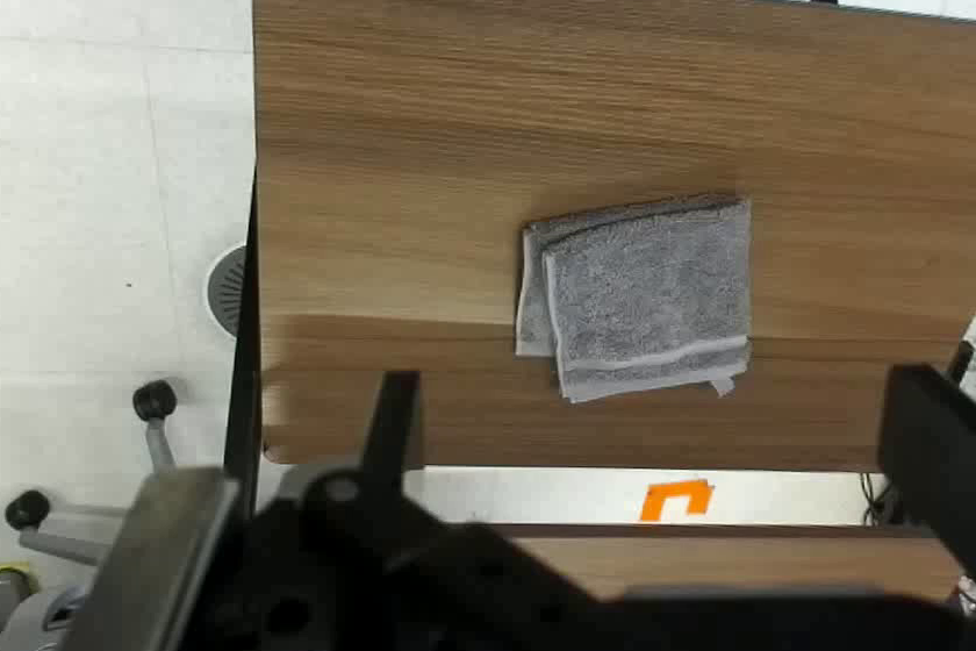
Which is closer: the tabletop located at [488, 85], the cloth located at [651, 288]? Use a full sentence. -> Comparing how far the tabletop located at [488, 85] and the cloth located at [651, 288] are from the camera, the nearer is the tabletop.
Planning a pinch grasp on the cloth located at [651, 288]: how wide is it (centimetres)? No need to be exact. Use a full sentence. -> To fit around the cloth located at [651, 288], the fingers should spread 20 centimetres.
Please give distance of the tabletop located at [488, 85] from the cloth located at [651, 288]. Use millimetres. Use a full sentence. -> The cloth located at [651, 288] lies at a distance from the tabletop located at [488, 85] of about 221 millimetres.
